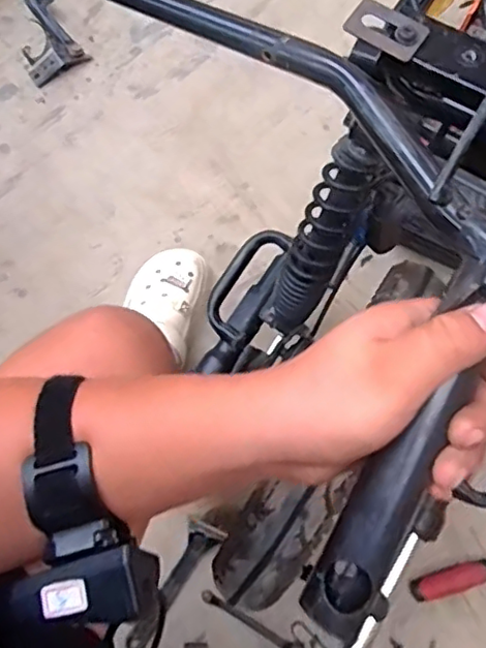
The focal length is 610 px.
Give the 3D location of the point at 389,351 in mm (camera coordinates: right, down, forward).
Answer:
(66, 10, 285)

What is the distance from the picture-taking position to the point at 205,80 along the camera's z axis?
40.98 inches

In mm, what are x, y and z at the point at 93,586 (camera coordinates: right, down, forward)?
(-72, 122, 322)

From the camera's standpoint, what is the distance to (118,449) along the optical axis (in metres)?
0.32

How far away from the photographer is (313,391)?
296mm

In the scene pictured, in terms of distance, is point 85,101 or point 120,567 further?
point 85,101

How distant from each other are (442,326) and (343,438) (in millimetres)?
67

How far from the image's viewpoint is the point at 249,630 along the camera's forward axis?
33.87 inches

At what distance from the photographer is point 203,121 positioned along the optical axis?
1.02 m

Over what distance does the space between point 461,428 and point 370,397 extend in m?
0.04

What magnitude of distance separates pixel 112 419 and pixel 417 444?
5.96 inches

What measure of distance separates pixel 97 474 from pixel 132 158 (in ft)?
2.53

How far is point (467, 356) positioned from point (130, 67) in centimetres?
97.1

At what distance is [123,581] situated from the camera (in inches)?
12.49

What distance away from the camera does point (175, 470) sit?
31.8 centimetres

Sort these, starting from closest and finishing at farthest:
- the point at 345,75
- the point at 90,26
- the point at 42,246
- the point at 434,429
1. the point at 434,429
2. the point at 345,75
3. the point at 42,246
4. the point at 90,26

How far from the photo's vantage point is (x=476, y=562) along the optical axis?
2.814 ft

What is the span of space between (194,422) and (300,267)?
0.29 m

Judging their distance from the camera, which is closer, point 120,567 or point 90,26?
point 120,567

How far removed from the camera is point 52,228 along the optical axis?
97.4 cm

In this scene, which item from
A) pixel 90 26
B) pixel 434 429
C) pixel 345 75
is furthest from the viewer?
pixel 90 26

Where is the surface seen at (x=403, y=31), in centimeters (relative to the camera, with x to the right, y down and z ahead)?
(9.1, -16.5, 32.3)
